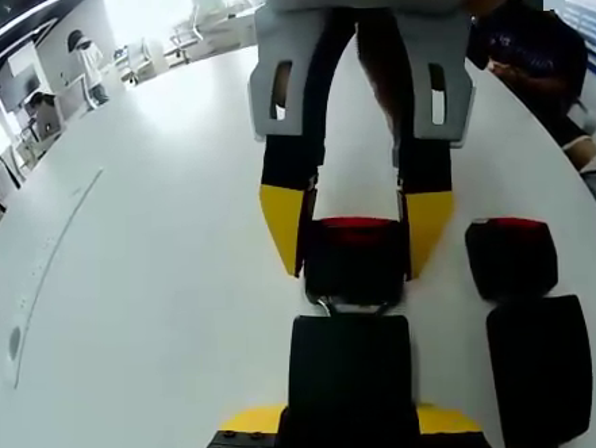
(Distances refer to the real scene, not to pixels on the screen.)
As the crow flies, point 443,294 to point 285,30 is 6.3 in.
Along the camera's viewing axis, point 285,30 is 4.4 in out.
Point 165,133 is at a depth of 13.2 in.
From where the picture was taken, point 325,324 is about 4.3 in away.
